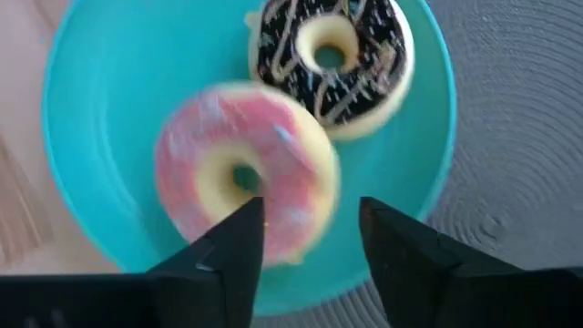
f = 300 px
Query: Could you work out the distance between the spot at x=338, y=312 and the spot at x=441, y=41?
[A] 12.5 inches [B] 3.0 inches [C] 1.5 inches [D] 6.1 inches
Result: D
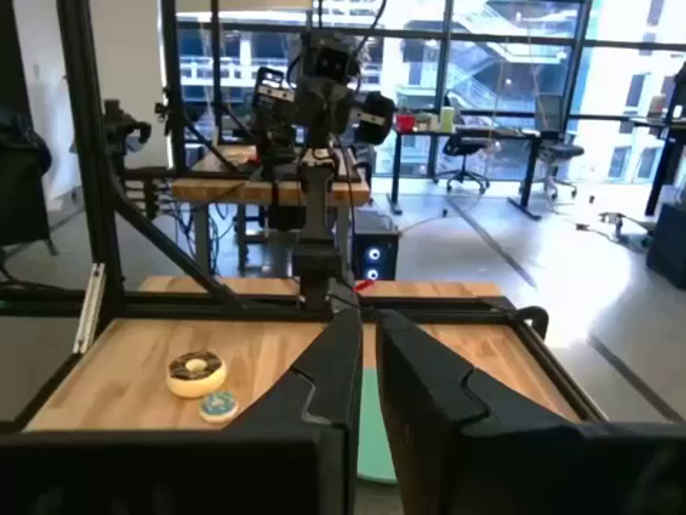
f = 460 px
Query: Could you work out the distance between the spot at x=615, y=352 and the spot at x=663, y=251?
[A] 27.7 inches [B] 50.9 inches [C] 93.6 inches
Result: B
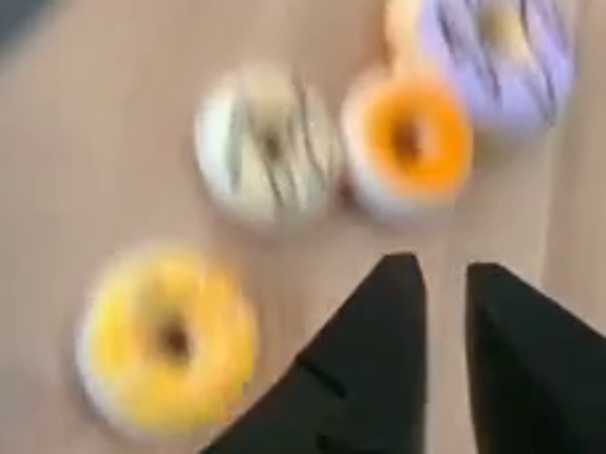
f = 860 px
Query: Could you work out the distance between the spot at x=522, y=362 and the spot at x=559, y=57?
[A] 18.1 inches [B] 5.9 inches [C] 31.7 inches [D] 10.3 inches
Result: D
